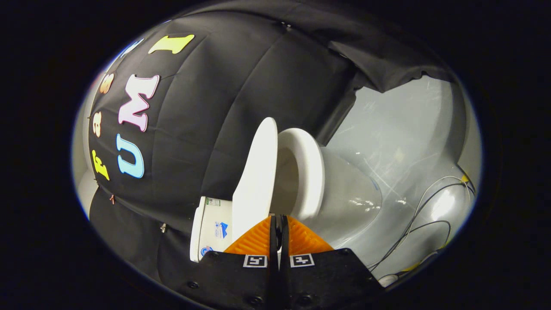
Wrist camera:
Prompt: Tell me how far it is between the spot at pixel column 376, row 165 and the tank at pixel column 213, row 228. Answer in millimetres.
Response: Approximately 666 millimetres.

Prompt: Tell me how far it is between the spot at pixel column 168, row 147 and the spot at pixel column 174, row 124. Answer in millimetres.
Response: Approximately 159 millimetres.

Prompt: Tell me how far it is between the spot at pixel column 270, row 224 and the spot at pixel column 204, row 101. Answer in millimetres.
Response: Approximately 660 millimetres.

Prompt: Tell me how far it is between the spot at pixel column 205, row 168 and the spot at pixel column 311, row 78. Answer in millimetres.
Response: Approximately 797 millimetres.

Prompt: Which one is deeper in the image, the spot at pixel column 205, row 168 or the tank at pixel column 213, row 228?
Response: The spot at pixel column 205, row 168.

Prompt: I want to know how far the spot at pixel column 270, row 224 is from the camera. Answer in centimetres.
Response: Approximately 11.8 centimetres.

